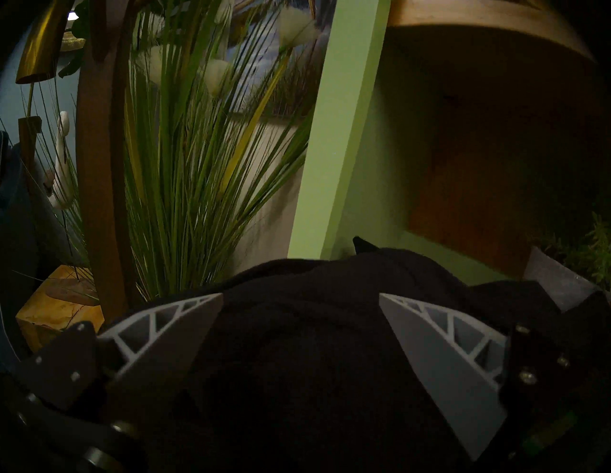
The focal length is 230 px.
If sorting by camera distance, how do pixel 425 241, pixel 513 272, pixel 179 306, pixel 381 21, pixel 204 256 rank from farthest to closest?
pixel 204 256 → pixel 425 241 → pixel 513 272 → pixel 381 21 → pixel 179 306

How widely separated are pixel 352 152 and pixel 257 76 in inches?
23.03

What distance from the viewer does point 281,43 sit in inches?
18.73

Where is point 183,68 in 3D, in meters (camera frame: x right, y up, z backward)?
(-0.214, 0.303, -0.371)

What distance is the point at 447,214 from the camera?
38.2cm

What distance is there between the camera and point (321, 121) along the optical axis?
22.0 cm

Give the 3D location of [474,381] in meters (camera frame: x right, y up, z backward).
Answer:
(0.046, -0.039, -0.051)

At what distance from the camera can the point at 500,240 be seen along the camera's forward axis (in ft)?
1.044

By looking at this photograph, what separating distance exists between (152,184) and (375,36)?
1.772ft

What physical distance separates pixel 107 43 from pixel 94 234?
0.296 metres

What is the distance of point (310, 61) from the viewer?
1.817ft

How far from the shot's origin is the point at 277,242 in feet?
2.653

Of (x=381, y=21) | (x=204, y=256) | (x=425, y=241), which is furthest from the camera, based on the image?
(x=204, y=256)

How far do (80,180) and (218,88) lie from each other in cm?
38.4

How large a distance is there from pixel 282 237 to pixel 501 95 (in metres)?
0.661

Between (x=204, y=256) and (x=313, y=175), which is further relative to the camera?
(x=204, y=256)

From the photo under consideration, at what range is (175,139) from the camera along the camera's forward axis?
46.5 centimetres

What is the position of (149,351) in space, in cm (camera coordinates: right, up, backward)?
(-4.5, -3.4, -6.1)

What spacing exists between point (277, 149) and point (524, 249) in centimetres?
55.7

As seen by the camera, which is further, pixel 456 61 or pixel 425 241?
pixel 425 241

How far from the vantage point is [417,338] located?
0.258ft

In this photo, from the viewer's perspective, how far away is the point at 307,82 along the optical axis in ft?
1.881

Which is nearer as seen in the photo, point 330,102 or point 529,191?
point 330,102
